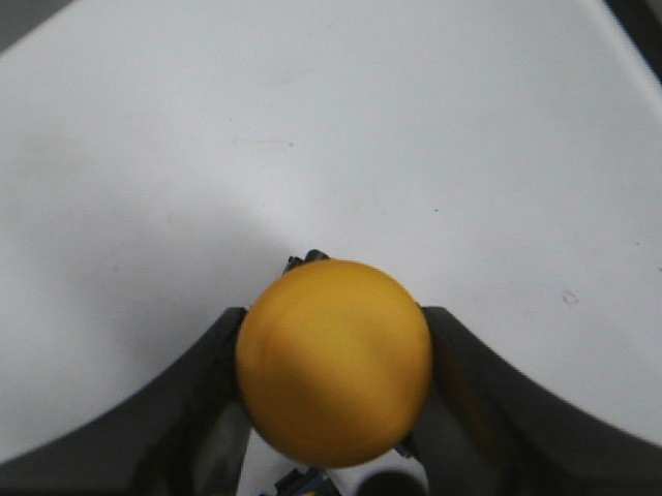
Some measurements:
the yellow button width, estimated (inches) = 1.5
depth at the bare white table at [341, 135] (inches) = 8.3
